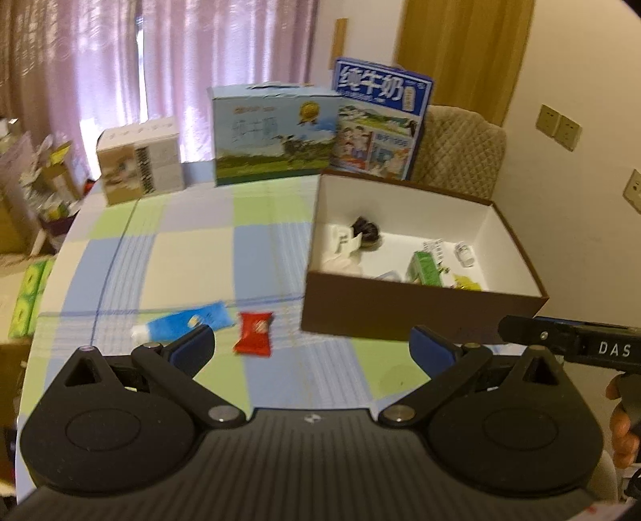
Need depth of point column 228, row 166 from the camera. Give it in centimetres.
59.8 cm
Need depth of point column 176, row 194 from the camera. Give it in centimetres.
58.5 cm
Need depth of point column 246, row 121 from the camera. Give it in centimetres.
54.4 cm
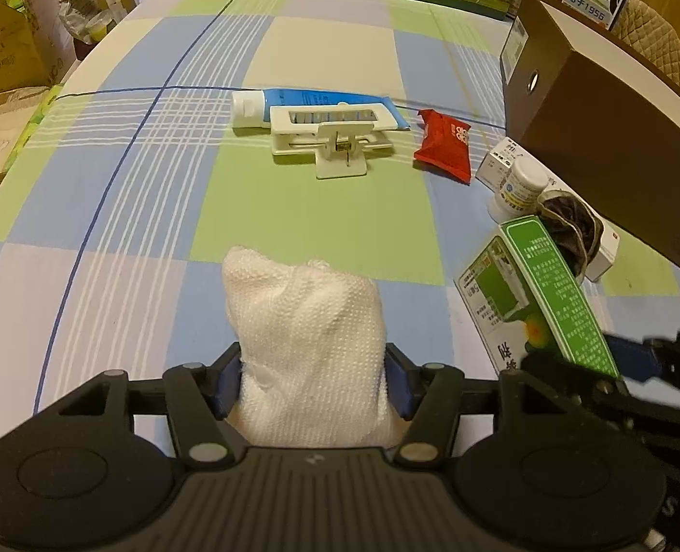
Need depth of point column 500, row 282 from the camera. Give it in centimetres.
16.9 cm
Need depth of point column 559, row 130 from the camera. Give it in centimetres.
22.2 cm
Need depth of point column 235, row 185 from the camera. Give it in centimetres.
21.9 cm
